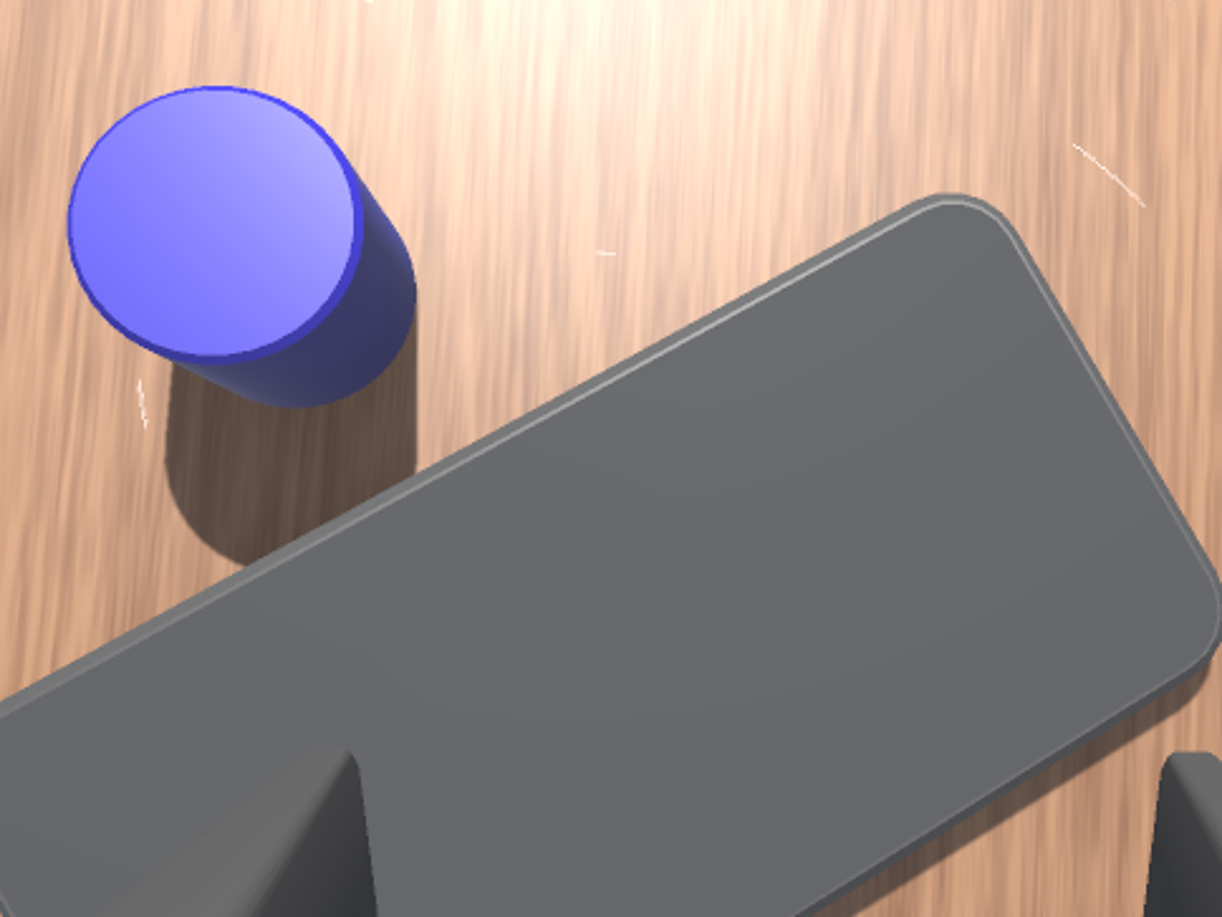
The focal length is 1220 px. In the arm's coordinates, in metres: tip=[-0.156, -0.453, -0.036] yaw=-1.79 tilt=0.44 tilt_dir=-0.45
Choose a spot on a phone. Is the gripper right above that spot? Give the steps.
Phone: pixel (645, 658)
Where the gripper would land: (719, 752)
Offset right in the image ≈ -0.009 m
Offset up in the image ≈ 0.011 m
Image right, in the arm's axes = (cos(yaw), sin(yaw)) = (cos(-1.79), sin(-1.79)) = (-0.217, -0.976)
Image up, in the arm's axes = (-sin(yaw), cos(yaw)) = (0.976, -0.217)
Move = offset right × image right + offset up × image up = -0.009 × (-0.217, -0.976) + 0.011 × (0.976, -0.217) = (0.013, 0.006) m
Goal = tip + move = (-0.156, -0.453) + (0.013, 0.006) = (-0.143, -0.447) m
Length of the move = √(0.013² + 0.006²) = 0.014 m
Lined up (within 0.02 m)? 0.014 < 0.02, so yes
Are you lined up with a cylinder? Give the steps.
Cylinder: pixel (241, 248)
Where the gripper would land: (719, 752)
Offset right in the image ≈ -0.050 m
Offset up in the image ≈ 0.052 m
Image right, in the arm's axes = (cos(yaw), sin(yaw)) = (cos(-1.79), sin(-1.79)) = (-0.217, -0.976)
Image up, in the arm's axes = (-sin(yaw), cos(yaw)) = (0.976, -0.217)
Move = offset right × image right + offset up × image up = -0.050 × (-0.217, -0.976) + 0.052 × (0.976, -0.217) = (0.062, 0.038) m
Goal = tip + move = (-0.156, -0.453) + (0.062, 0.038) = (-0.094, -0.415) m
Length of the move = √(0.062² + 0.038²) = 0.073 m
Lined up (within 0.02 m)? 0.073 ≥ 0.02, so no
